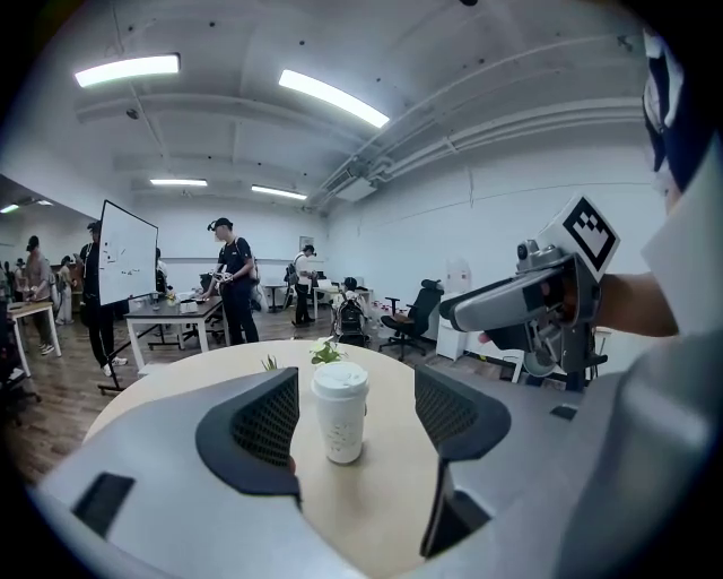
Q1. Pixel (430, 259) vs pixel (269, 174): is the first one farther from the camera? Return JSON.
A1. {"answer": false}

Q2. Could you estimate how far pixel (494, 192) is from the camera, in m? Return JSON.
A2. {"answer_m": 1.68}

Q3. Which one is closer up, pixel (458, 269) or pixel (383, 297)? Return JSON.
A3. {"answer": "pixel (458, 269)"}

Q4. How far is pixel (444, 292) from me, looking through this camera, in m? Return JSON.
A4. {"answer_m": 2.23}

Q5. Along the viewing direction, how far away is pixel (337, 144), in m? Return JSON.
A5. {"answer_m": 2.28}

